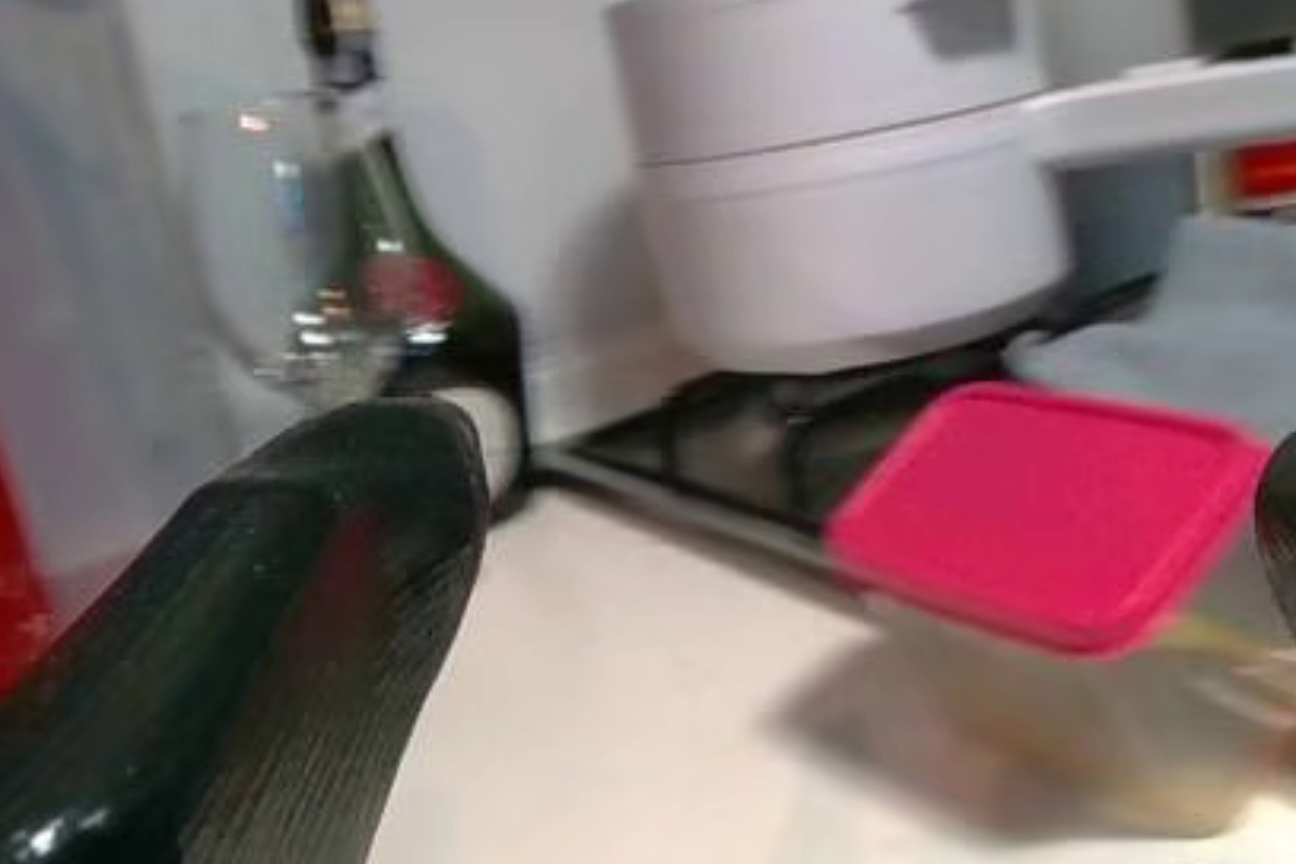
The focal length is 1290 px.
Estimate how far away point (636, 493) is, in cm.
54.5
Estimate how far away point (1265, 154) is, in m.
0.694
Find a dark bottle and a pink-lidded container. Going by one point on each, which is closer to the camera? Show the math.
Dark bottle: at (414, 287), depth ≈ 54.1 cm
Pink-lidded container: at (1056, 551), depth ≈ 26.5 cm
Compare the depths: 26.5 < 54.1
Closer to the camera: pink-lidded container
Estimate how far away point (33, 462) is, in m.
0.374
